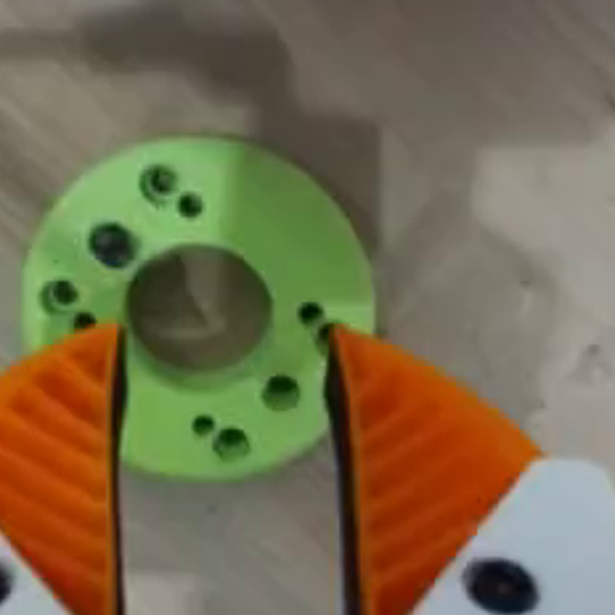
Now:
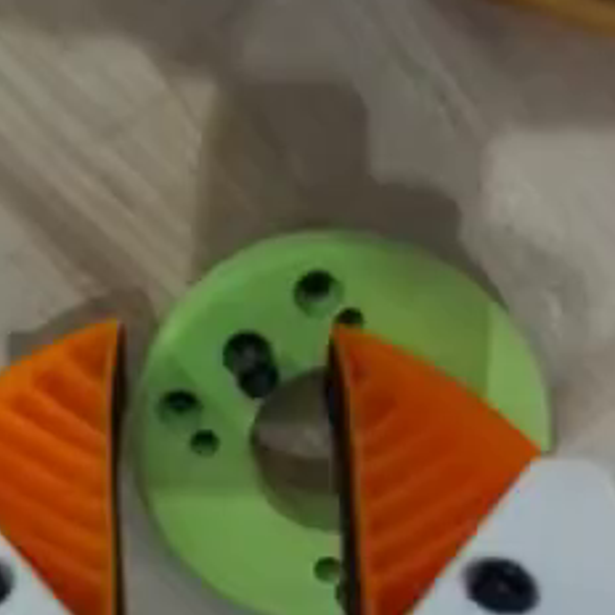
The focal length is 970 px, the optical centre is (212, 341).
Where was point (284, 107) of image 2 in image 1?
[124, 33]
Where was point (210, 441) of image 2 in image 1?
[91, 319]
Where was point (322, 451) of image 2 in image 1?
[195, 328]
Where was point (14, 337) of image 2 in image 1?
out of view
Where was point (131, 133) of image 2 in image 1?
[0, 69]
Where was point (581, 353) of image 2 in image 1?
[403, 220]
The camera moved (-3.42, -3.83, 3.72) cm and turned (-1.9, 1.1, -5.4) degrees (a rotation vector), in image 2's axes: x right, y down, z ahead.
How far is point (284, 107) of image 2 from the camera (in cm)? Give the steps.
In image 1: (124, 33)
Lens distortion: small
Corrected for the turn = (124, 33) rotated by (1.9, -1.1, 5.4) degrees = (135, -11)
Shift in x = 135 - 284 = -149 px
Pixels from centre = 135 - 212 = -77 px
Depth = (focal length × move right - pixels from centre × move ahead) / shift = (970 × (-3.42) - (-77) × 3.72) / (-149) = (-3317.4 - (-286.44)) / (-149) = -3030.96 / (-149) = 20.3 cm
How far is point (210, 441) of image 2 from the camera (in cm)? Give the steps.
In image 1: (91, 319)
Lens distortion: small
Corrected for the turn = (91, 319) rotated by (1.9, -1.1, 5.4) degrees = (76, 275)
Shift in y = 275 - 441 = -166 px
Pixels from centre = 275 - 341 = -66 px
Depth = (focal length × move down - pixels from centre × move ahead) / shift = (970 × (-3.83) - (-66) × 3.72) / (-166) = (-3715.1 - (-245.52)) / (-166) = -3469.58 / (-166) = 20.9 cm
